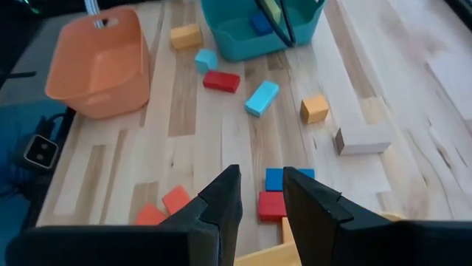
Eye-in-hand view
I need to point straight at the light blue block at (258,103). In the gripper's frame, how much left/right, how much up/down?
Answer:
Go 1.8 cm to the right and 3.2 cm down.
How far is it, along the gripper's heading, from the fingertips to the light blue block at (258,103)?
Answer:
Still 27.4 cm.
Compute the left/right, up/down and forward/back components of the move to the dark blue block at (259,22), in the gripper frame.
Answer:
Measured from the fingertips in the gripper's frame, the dark blue block at (259,22) lies 2.8 cm to the right, 9.7 cm up and 42.3 cm forward.
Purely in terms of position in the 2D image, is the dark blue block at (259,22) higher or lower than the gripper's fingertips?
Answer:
In the 2D image, the dark blue block at (259,22) appears higher than the gripper's fingertips.
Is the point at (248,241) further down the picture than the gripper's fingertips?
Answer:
Yes.
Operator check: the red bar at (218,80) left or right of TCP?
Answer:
Left, I think.
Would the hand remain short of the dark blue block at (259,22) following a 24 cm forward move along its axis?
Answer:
yes
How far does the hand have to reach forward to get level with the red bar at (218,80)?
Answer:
Looks like 32.2 cm.
